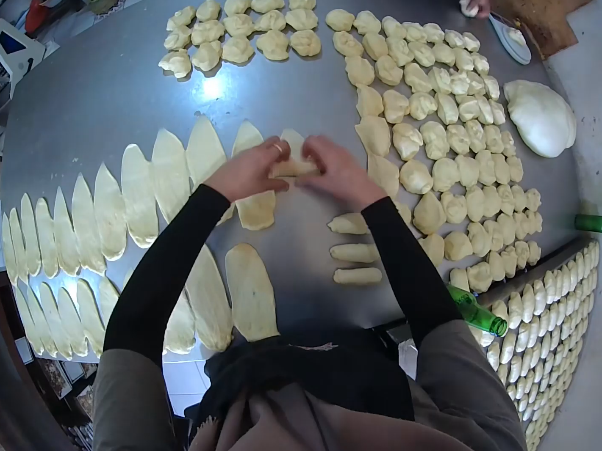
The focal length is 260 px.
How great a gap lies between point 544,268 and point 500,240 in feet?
0.912

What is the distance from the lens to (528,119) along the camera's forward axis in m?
0.408

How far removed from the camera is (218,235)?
435 mm

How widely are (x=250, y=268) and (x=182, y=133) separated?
0.899 feet

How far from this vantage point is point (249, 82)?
0.430 metres

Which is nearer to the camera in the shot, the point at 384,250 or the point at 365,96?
the point at 384,250

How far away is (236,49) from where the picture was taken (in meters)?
0.390

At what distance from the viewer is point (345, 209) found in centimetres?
49.8

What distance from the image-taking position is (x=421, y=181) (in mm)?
437

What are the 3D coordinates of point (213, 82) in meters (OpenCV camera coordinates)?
(-0.165, -0.273, 0.423)

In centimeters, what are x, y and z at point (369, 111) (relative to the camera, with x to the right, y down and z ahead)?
(12.5, -20.9, 43.3)

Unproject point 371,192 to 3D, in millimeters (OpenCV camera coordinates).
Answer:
(101, -48, 366)

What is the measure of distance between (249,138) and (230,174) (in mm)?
116

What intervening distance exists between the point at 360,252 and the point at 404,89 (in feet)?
1.132

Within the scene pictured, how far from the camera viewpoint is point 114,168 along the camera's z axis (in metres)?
0.402

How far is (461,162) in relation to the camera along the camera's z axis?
44.8cm

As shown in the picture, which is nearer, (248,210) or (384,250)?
(384,250)

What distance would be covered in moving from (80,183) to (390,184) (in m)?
0.611

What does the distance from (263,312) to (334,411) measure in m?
0.306

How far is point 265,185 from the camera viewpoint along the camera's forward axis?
377 mm
